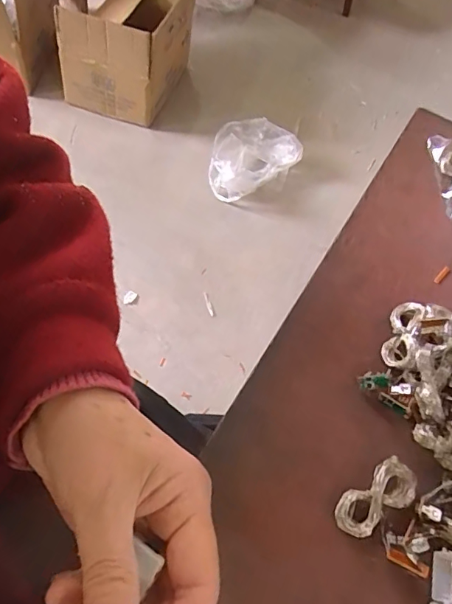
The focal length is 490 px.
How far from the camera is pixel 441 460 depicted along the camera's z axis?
31.6 centimetres

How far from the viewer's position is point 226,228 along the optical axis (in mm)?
1337

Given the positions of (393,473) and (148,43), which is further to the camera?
(148,43)

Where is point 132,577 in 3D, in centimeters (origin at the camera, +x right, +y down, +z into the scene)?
(-3.6, 10.6, 19.1)

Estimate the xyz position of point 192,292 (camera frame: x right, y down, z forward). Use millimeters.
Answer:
(-85, -25, 1218)

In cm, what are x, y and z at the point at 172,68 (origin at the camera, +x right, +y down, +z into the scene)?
(-16.1, -70.5, 144.6)

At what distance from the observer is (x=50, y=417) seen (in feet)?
0.741

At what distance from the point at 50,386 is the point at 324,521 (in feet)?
0.607

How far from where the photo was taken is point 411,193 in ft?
1.513

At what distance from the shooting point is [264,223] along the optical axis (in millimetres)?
1411

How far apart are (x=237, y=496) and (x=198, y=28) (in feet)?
5.958

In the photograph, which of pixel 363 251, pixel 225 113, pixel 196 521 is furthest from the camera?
pixel 225 113

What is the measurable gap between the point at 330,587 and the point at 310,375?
0.413 feet

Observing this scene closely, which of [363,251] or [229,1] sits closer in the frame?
[363,251]

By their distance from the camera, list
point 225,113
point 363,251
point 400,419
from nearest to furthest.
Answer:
point 400,419
point 363,251
point 225,113

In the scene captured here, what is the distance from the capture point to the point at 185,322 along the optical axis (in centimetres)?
117.7

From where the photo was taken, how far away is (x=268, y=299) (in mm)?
1231

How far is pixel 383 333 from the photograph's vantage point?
1.226 feet

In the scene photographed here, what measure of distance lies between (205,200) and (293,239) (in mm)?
282

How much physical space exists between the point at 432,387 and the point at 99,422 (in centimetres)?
22.4

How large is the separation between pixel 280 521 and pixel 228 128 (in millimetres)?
1294

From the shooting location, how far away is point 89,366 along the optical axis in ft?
0.776

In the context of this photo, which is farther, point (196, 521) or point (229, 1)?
point (229, 1)
